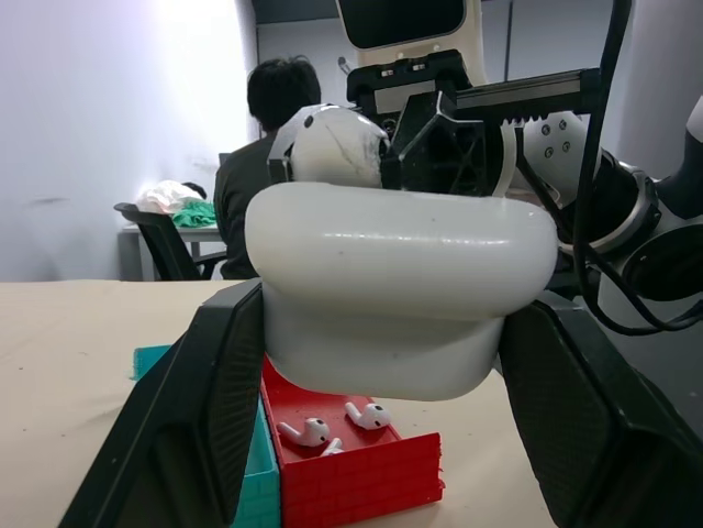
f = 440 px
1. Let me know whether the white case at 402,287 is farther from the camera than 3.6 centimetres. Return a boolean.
True
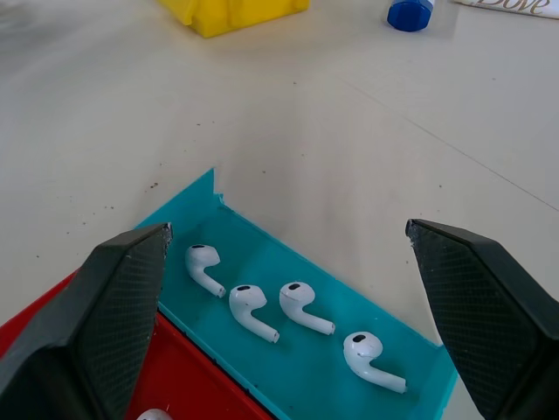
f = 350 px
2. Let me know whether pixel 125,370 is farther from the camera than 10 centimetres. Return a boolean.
False
